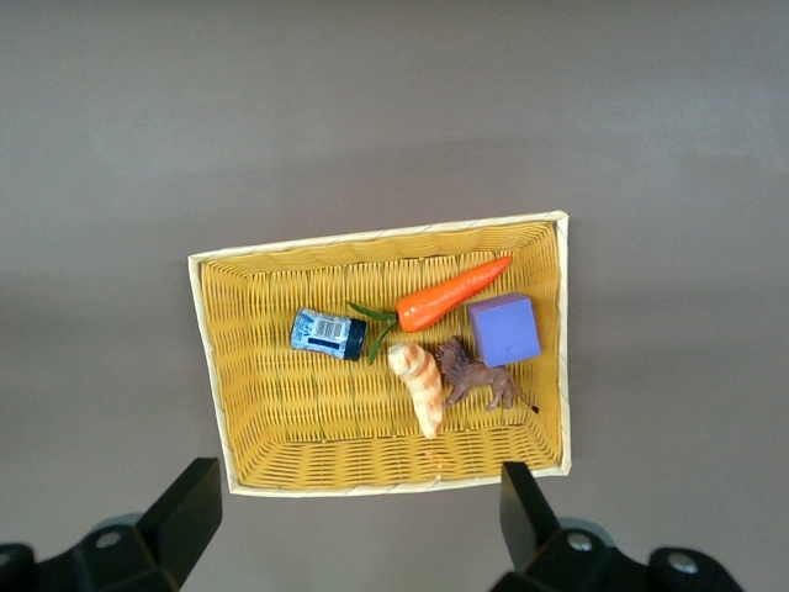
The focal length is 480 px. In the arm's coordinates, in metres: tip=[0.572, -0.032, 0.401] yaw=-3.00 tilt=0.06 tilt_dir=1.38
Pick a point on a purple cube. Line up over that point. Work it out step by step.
Purple cube: pixel (502, 320)
Spot straight below the gripper: (390, 293)
Gap right in the image: about 0.116 m
Gap up in the image: about -0.021 m
Image right, in the arm's axes = (cos(yaw), sin(yaw)) = (cos(-3.00), sin(-3.00)) = (-0.990, -0.141)
Image up, in the arm's axes = (-sin(yaw), cos(yaw)) = (0.141, -0.990)
Move = gap right * image right + gap up * image up = 0.116 * (-0.990, -0.141) + (-0.021) * (0.141, -0.990) = (-0.118, 0.004) m
Target = tip + move = (0.572, -0.032) + (-0.118, 0.004) = (0.454, -0.028) m
Length of the move = sqrt((-0.118)^2 + 0.004^2) = 0.118 m
Lined up before moving (within 0.02 m)? 0.118 >= 0.02, so no
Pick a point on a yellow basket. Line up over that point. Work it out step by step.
Yellow basket: pixel (313, 424)
Spot straight below the gripper: (390, 293)
Gap right in the image: about -0.097 m
Gap up in the image: about -0.161 m
Image right, in the arm's axes = (cos(yaw), sin(yaw)) = (cos(-3.00), sin(-3.00)) = (-0.990, -0.141)
Image up, in the arm's axes = (-sin(yaw), cos(yaw)) = (0.141, -0.990)
Move = gap right * image right + gap up * image up = -0.097 * (-0.990, -0.141) + (-0.161) * (0.141, -0.990) = (0.073, 0.173) m
Target = tip + move = (0.572, -0.032) + (0.073, 0.173) = (0.645, 0.141) m
Length of the move = sqrt(0.073^2 + 0.173^2) = 0.188 m
Lined up before moving (within 0.02 m)? 0.188 >= 0.02, so no
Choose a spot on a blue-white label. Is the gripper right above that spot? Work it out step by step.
Blue-white label: pixel (318, 332)
Spot straight below the gripper: (390, 293)
Gap right in the image: about -0.077 m
Gap up in the image: about -0.036 m
Image right, in the arm's axes = (cos(yaw), sin(yaw)) = (cos(-3.00), sin(-3.00)) = (-0.990, -0.141)
Image up, in the arm's axes = (-sin(yaw), cos(yaw)) = (0.141, -0.990)
Move = gap right * image right + gap up * image up = -0.077 * (-0.990, -0.141) + (-0.036) * (0.141, -0.990) = (0.071, 0.046) m
Target = tip + move = (0.572, -0.032) + (0.071, 0.046) = (0.643, 0.014) m
Length of the move = sqrt(0.071^2 + 0.046^2) = 0.085 m
Lined up (within 0.02 m)? 0.085 >= 0.02, so no
